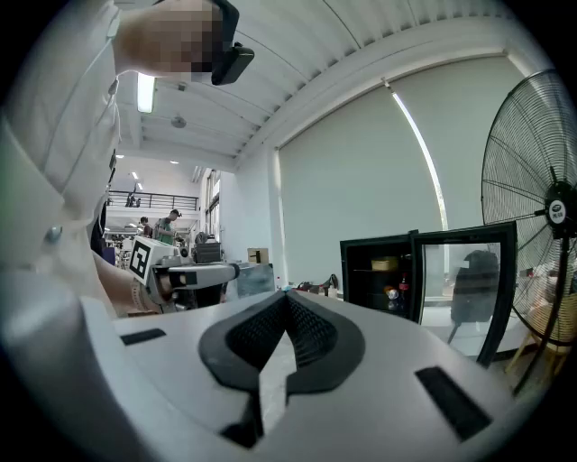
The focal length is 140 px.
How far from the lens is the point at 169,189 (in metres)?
5.362

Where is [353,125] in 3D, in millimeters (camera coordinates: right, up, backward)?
(721, 1137, -1215)

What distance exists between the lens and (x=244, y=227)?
2.458 m

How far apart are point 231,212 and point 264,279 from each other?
197.3 cm

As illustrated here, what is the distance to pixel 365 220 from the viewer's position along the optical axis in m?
1.193

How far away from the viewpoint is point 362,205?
47.66 inches

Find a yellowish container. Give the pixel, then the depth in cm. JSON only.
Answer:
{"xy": [385, 264], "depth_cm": 61.3}

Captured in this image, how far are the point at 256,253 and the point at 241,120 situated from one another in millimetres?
2133

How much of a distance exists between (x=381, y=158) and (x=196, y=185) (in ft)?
26.670

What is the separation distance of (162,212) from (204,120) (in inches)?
232.20

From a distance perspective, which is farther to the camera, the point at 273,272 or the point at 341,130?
the point at 273,272

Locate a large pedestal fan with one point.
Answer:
[541,208]

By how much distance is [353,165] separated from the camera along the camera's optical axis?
125.9cm

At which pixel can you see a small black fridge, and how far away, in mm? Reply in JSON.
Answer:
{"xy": [381, 281], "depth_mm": 746}

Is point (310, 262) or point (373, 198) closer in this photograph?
point (373, 198)

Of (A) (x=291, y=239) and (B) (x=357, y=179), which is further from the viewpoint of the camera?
(A) (x=291, y=239)

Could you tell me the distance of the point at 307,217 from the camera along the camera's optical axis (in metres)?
1.697

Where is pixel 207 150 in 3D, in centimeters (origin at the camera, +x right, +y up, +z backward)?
(-169.5, 163.6, -237.4)

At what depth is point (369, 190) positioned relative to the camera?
1161mm

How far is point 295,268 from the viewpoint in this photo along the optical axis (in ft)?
6.008
